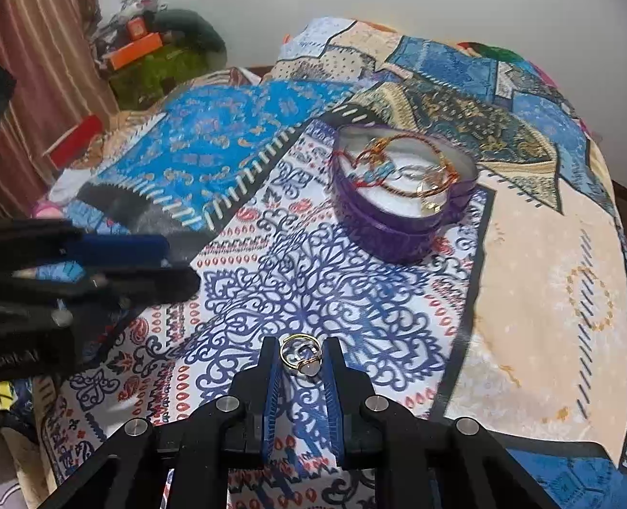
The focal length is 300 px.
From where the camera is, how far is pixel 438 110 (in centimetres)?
25.7

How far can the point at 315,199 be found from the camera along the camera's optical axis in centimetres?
21.7

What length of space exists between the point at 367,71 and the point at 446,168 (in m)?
0.477

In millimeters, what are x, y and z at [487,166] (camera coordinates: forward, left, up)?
(226, -157, 81)

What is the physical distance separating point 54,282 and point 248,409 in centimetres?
7.7

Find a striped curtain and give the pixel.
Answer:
[21,75]

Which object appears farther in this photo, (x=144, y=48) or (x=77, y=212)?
(x=144, y=48)

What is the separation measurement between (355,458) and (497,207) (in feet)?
0.674

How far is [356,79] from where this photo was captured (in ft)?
1.738

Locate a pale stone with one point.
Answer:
[309, 368]

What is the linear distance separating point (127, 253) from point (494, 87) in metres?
0.746

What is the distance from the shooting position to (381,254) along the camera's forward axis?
158 millimetres

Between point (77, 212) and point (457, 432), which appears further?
point (77, 212)

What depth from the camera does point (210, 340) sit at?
13.0cm

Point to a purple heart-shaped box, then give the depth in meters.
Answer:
[402, 207], 0.146 meters

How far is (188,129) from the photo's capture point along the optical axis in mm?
286

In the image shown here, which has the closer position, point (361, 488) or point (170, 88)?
point (361, 488)

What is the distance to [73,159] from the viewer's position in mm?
728

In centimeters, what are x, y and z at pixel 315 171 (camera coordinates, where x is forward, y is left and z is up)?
(22.7, -0.2, 6.5)

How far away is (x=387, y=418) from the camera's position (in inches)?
2.68
